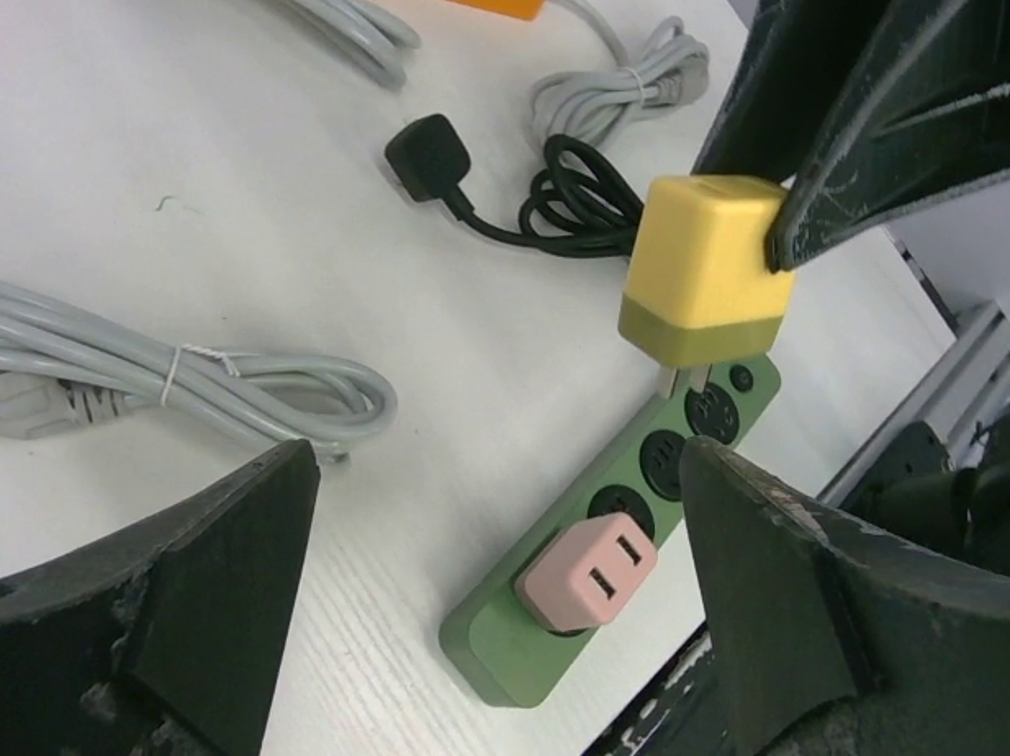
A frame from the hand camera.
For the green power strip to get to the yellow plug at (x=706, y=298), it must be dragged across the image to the right.
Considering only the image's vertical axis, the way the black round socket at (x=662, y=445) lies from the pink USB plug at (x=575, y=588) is up.
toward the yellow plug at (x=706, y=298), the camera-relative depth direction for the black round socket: closer
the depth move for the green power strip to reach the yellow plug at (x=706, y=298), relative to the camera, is closer
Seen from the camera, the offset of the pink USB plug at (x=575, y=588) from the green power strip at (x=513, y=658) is 2.2 centimetres right, 3.8 centimetres up and 3.0 centimetres back.
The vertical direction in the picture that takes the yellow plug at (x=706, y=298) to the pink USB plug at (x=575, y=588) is down.
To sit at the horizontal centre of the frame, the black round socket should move left.
